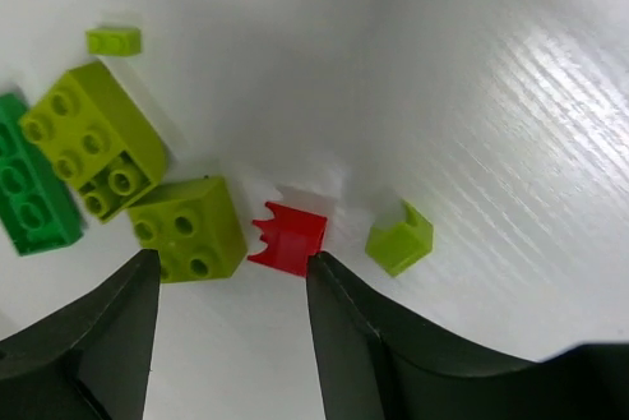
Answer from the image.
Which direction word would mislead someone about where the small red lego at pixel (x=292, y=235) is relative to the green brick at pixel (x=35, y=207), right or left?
left
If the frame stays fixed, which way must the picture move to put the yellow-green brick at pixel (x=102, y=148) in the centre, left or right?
right
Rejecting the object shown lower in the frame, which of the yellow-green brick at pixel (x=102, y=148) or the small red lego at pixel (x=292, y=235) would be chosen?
the yellow-green brick
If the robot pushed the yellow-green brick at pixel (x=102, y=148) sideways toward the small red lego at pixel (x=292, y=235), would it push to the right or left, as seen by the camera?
right
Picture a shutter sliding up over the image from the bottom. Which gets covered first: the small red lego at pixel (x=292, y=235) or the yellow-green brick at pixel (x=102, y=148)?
the small red lego
